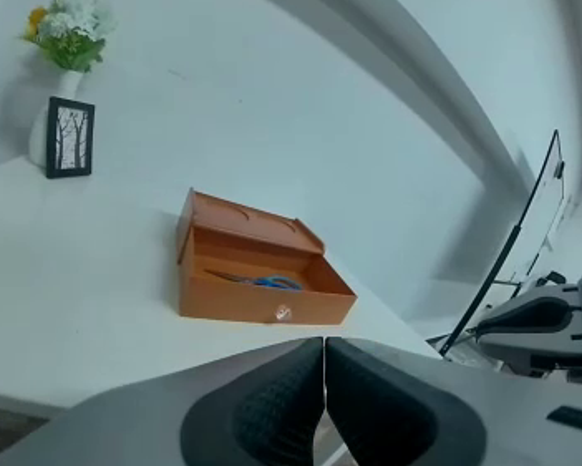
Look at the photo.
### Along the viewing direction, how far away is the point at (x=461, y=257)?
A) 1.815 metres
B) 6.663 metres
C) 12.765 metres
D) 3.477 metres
A

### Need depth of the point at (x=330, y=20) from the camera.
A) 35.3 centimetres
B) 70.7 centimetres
B

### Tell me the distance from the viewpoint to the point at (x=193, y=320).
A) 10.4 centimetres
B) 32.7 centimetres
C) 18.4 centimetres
B

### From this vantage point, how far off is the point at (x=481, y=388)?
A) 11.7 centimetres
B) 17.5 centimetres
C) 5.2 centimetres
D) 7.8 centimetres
C

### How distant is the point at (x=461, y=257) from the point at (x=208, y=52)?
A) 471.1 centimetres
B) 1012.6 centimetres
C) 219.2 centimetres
C

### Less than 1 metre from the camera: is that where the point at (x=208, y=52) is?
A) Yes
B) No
A

